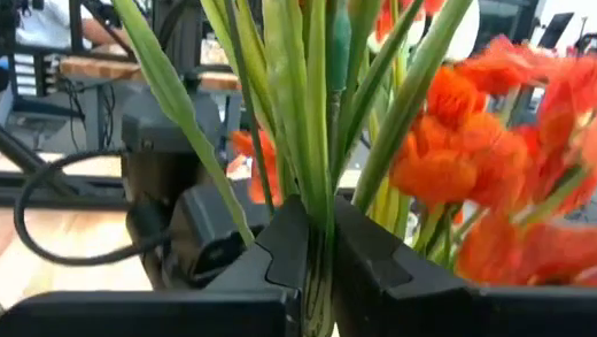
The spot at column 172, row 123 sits 213mm from the camera.
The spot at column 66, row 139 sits 1635mm from the camera.
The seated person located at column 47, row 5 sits 1512mm from the camera.
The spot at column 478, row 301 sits 37mm from the camera.
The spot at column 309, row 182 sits 99mm from the camera.
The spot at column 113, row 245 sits 457mm from the camera.
